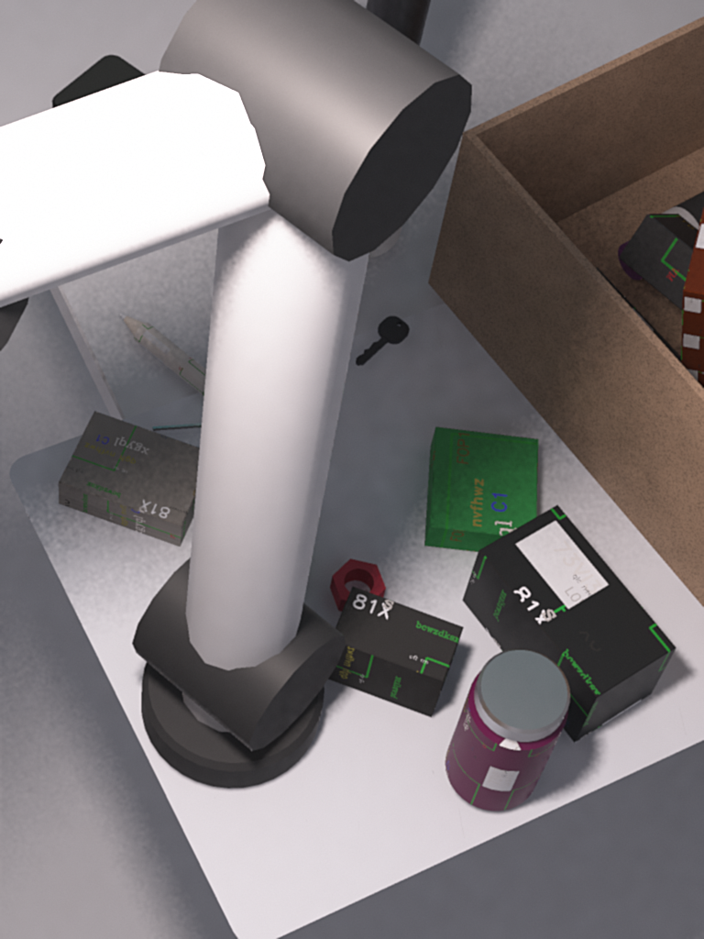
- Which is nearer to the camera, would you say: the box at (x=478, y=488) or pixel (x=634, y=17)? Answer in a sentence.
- That would be the box at (x=478, y=488).
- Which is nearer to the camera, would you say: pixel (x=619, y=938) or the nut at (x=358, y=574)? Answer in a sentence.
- That would be the nut at (x=358, y=574).
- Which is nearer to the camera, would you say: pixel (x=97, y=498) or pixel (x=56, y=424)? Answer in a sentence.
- That would be pixel (x=97, y=498).
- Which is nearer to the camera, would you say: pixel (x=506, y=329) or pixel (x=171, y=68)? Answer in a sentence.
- That would be pixel (x=171, y=68).
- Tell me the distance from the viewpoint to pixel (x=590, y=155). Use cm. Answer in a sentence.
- The depth is 150 cm.
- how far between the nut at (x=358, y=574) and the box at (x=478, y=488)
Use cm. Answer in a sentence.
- They're about 10 cm apart.
